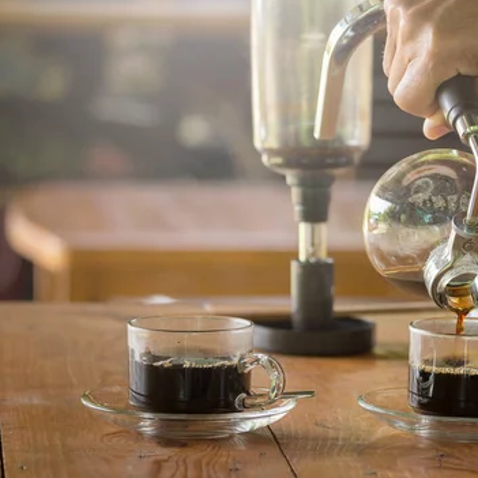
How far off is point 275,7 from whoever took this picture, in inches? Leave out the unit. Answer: 70.8
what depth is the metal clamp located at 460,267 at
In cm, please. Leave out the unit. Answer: 147.3
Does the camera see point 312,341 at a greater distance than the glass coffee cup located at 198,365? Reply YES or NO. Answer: YES.
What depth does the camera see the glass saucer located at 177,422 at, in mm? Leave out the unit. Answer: 1468
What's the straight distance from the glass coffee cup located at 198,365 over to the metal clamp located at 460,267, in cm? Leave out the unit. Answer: 17.7
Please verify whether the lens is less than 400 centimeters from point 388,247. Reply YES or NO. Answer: YES.
